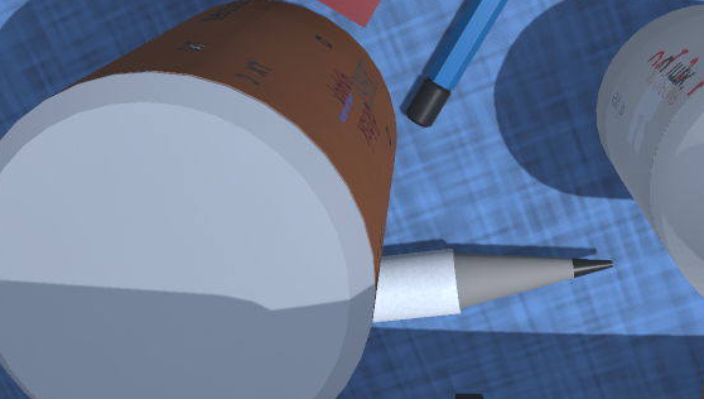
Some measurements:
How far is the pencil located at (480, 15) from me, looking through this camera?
24.2 cm.
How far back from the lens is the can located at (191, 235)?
15.6 cm.
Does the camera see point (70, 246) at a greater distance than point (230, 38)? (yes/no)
No.
